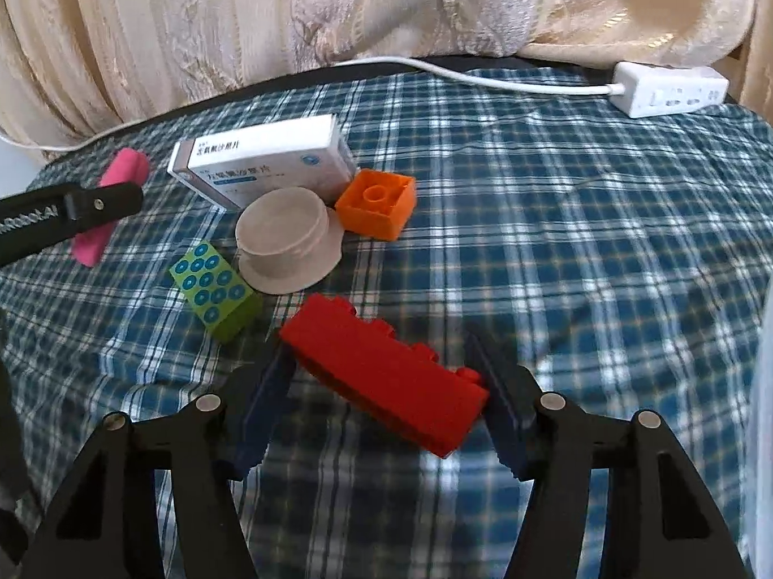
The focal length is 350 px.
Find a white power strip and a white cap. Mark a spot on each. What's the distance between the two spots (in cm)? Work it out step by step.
White power strip: at (652, 91), depth ≈ 21.6 cm
White cap: at (288, 236), depth ≈ 17.0 cm
Offset in the image plane ≈ 31.2 cm
Depth offset = 21.6 - 17.0 = 4.6 cm
Straight-line distance = sqrt(offset in the image plane^2 + depth offset^2) = sqrt(31.2^2 + 4.6^2) = 31.5 cm
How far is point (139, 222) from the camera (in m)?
0.239
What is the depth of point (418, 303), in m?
0.159
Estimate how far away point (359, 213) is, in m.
0.175
